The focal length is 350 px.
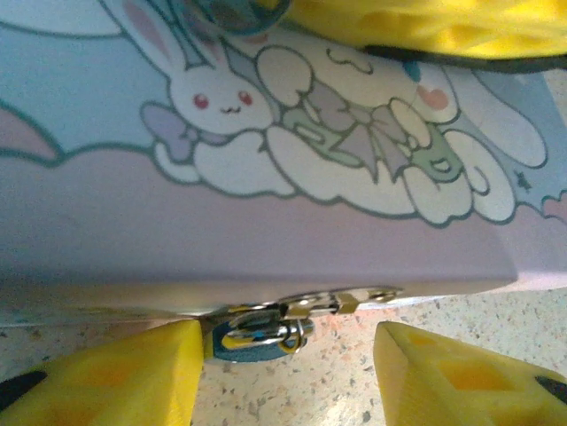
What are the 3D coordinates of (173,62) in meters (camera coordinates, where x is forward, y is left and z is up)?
(0.041, 0.013, 0.018)

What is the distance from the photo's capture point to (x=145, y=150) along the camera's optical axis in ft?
0.119

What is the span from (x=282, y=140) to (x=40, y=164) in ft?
0.088

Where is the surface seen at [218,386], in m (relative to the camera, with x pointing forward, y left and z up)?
(0.101, 0.019, -0.051)

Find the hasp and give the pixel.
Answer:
[354,297]

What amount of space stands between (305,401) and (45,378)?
7.7 cm

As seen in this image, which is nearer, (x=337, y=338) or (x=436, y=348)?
(x=436, y=348)

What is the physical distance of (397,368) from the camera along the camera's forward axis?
3.01 inches

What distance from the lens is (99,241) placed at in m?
0.032

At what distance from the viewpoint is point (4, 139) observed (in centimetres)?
3.1

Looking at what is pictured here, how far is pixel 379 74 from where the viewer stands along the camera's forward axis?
6.1 cm

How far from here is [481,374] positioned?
0.069m

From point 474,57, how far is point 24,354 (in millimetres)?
118

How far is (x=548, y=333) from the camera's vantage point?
0.191 metres

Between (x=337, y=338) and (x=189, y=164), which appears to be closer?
(x=189, y=164)

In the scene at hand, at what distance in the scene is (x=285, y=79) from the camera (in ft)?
0.164

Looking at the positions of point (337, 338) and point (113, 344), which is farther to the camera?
point (337, 338)

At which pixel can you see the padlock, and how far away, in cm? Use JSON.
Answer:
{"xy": [259, 333], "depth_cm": 8.4}
